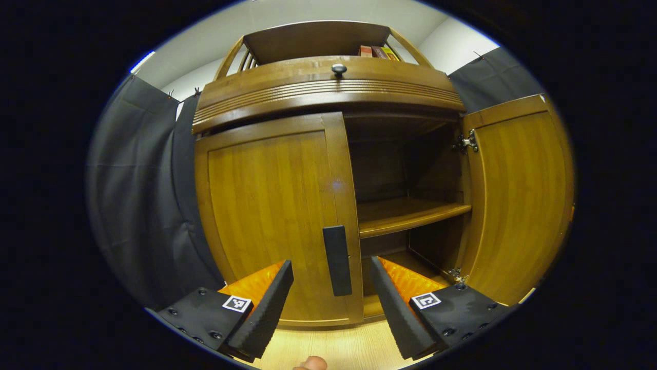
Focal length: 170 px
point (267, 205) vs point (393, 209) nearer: point (267, 205)
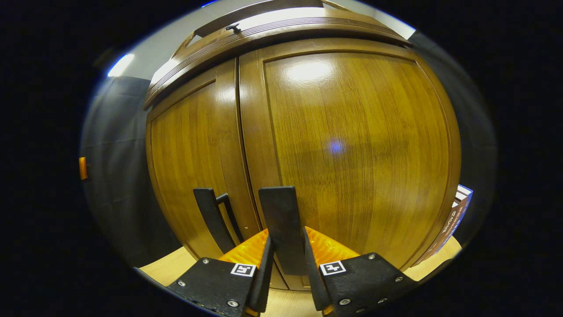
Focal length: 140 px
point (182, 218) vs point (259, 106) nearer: point (259, 106)
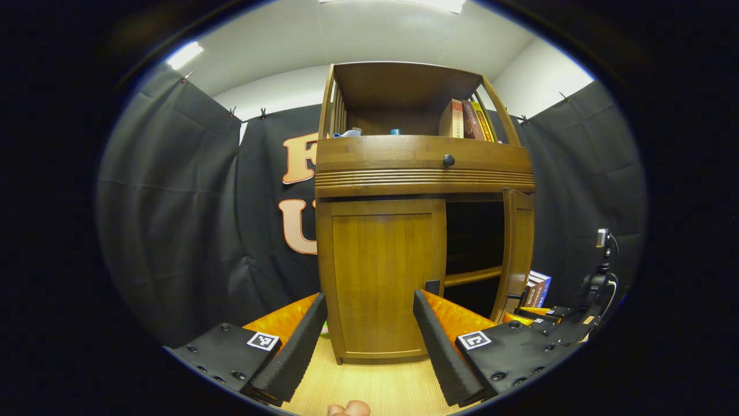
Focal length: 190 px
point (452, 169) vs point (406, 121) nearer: point (452, 169)
